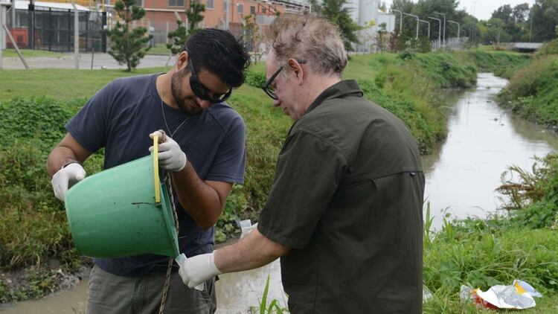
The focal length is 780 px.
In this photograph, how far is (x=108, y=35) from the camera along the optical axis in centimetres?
1562

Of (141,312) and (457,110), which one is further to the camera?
(457,110)

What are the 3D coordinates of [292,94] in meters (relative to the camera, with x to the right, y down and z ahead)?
(0.04, -0.18, 2.23)

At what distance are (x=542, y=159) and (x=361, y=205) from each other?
829cm

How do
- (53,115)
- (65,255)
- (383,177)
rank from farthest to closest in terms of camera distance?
1. (53,115)
2. (65,255)
3. (383,177)

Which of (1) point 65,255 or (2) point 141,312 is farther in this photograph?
(1) point 65,255

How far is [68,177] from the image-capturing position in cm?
256

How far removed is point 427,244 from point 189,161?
3.71m

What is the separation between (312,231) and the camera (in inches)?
81.7

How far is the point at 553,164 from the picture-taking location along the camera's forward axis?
9000 millimetres

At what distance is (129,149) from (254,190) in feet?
21.0

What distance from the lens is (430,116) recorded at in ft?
57.6

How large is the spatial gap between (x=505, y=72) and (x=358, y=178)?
4880cm

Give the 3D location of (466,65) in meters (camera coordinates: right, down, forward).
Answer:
(10.73, -5.20, 44.28)

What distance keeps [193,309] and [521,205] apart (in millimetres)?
6939

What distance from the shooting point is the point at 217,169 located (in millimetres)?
2852

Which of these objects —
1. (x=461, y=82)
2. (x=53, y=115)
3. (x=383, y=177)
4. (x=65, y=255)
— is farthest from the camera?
(x=461, y=82)

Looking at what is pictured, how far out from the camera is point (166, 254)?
2.47 metres

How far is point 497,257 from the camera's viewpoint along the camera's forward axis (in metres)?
5.39

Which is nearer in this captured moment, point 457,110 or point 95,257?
point 95,257

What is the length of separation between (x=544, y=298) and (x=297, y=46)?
130 inches

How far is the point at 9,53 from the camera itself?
1928cm

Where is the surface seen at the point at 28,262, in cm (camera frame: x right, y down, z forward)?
(-208, 87, 644)
